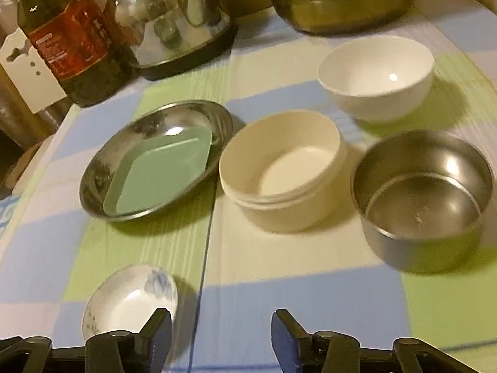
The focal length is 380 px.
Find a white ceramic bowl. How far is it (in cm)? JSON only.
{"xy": [377, 78], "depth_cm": 37.1}
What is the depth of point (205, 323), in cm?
31.4
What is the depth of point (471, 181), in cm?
26.0
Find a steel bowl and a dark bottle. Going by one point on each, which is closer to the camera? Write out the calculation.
Steel bowl: at (176, 116), depth ≈ 50.9 cm
Dark bottle: at (61, 19), depth ≈ 58.7 cm
Comparison: 50.9 < 58.7
Closer to the camera: steel bowl
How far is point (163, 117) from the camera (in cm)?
51.7
